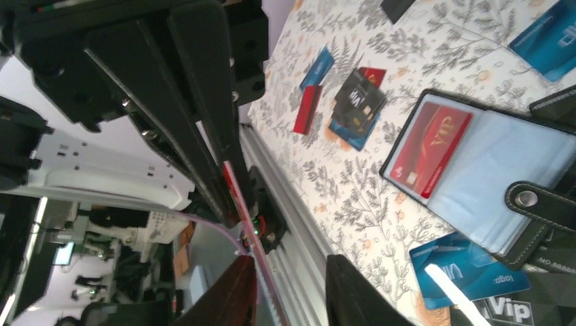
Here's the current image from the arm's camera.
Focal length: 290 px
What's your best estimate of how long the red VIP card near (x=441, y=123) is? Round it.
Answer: 8 cm
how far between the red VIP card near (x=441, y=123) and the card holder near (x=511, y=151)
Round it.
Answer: 7 cm
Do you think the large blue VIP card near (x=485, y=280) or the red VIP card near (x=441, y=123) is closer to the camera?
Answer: the large blue VIP card
